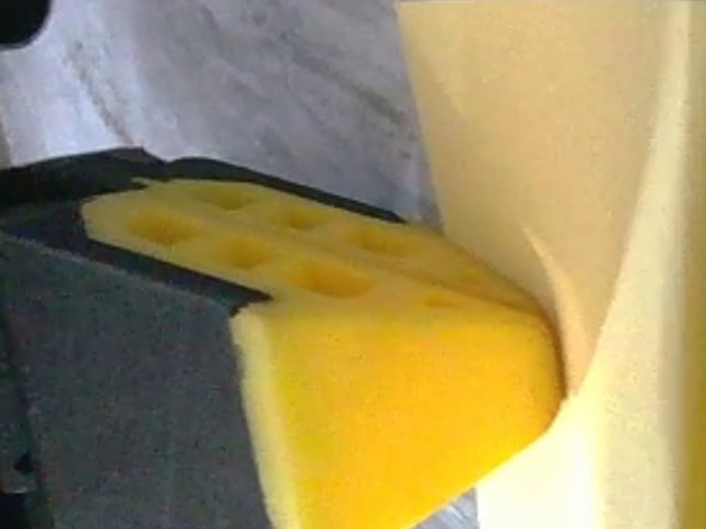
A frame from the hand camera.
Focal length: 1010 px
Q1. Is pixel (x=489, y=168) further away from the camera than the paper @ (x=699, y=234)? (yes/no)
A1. yes

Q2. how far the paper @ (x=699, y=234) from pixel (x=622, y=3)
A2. 2.5 cm

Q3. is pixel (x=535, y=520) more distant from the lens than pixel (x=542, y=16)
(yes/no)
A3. yes

